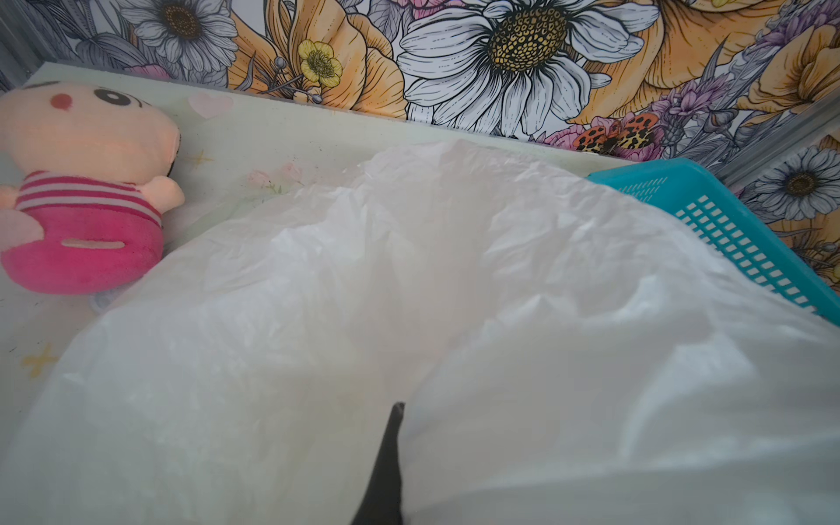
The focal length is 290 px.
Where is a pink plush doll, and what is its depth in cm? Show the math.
Pixel: (92, 145)
Endpoints: (91, 86), (91, 292)
Apparent span = 292 - 86 = 206 px
Actual span ≈ 16.5 cm
Depth = focal length · actual span / apparent span = 290 · 16.5 / 206 = 23.2 cm
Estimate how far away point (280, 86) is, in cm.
43.8
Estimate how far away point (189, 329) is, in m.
0.114
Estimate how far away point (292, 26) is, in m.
0.378
